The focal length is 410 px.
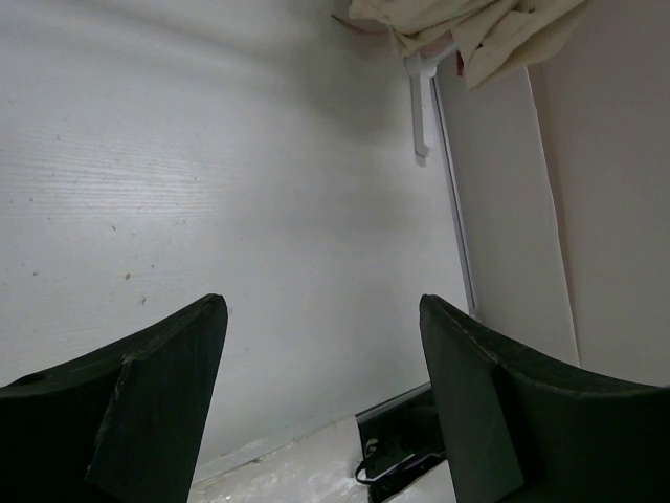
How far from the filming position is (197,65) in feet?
1.51

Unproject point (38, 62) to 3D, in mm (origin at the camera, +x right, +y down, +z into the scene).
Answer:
(-264, -172, 358)

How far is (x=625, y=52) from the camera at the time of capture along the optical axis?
67.1 cm

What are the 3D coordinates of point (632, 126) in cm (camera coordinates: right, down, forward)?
(48.5, -21.6, 66.7)

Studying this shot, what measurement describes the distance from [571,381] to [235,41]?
54.3 cm

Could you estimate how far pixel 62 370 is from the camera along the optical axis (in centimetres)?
8.1

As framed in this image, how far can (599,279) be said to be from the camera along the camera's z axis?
707 millimetres

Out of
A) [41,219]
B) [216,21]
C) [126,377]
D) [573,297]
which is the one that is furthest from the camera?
[573,297]

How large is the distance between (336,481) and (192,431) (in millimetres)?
445

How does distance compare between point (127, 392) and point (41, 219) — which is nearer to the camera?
point (127, 392)

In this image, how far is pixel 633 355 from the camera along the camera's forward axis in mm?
674

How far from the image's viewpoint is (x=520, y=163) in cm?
76.2

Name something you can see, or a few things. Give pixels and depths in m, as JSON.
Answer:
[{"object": "trousers", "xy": [461, 26], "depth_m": 0.528}]

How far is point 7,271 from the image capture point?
12.71 inches

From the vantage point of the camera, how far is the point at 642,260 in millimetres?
663

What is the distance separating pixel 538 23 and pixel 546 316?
0.49 m

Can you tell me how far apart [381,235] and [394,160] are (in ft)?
0.45

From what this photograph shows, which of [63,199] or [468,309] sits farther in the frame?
[468,309]
